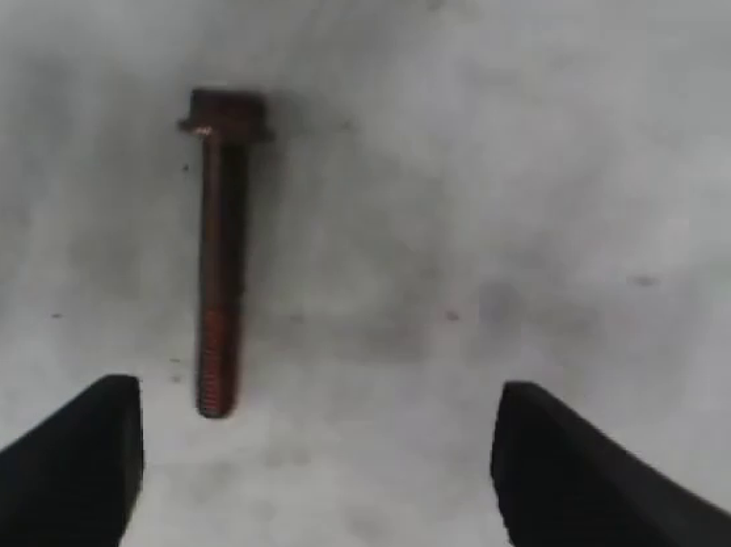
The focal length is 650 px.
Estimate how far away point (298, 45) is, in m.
0.15
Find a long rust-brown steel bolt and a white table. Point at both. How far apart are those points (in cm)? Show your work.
Long rust-brown steel bolt: at (219, 256), depth ≈ 14.6 cm
White table: at (521, 164), depth ≈ 15.1 cm
Gap in the image plane ≈ 7.3 cm
Depth gap = 15.1 - 14.6 = 0.5 cm
Distance = √(gap in the image plane² + depth gap²) = √(7.3² + 0.5²) = 7.3 cm
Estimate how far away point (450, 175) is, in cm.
15.1
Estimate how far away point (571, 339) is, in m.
0.15
